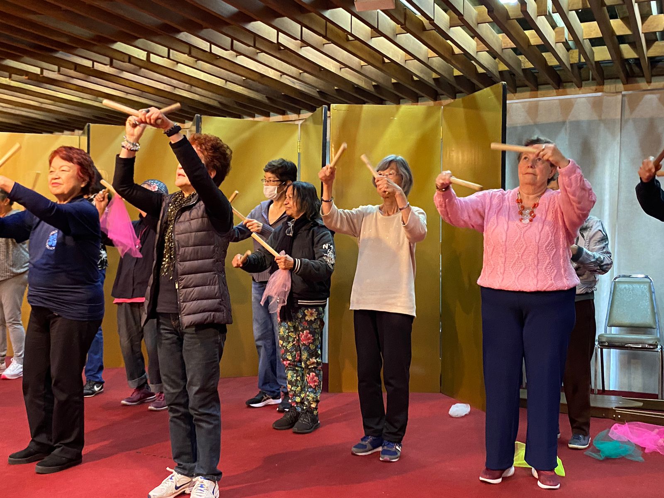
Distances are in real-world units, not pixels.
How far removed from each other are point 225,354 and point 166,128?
3199mm

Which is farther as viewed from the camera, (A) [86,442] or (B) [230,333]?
(B) [230,333]

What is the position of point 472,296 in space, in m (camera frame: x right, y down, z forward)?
(1.01, 0.34, 4.45)

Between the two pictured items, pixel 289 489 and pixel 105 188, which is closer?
pixel 289 489

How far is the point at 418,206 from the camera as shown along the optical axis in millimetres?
4918

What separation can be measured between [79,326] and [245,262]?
37.2 inches

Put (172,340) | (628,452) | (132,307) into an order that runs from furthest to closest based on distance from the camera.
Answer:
(132,307) > (628,452) > (172,340)

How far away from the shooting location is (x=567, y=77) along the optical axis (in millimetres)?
5539

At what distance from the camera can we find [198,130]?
5094 mm

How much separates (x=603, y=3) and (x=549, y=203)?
1883mm

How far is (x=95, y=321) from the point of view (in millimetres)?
3145

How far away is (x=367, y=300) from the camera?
334 centimetres

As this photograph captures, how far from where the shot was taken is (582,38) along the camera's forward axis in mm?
4473

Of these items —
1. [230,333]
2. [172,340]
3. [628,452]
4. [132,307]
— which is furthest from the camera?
[230,333]

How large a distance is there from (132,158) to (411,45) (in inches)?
111

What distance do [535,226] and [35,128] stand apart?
761cm

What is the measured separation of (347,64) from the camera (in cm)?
514

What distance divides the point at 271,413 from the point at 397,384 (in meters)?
1.27

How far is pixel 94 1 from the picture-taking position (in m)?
3.96

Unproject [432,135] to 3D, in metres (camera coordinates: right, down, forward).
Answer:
(0.79, -0.89, 4.88)

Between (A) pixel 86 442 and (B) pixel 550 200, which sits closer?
(B) pixel 550 200

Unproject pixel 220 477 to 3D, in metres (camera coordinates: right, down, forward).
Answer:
(-0.48, 0.98, 2.67)

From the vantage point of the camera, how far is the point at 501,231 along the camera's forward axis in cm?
293
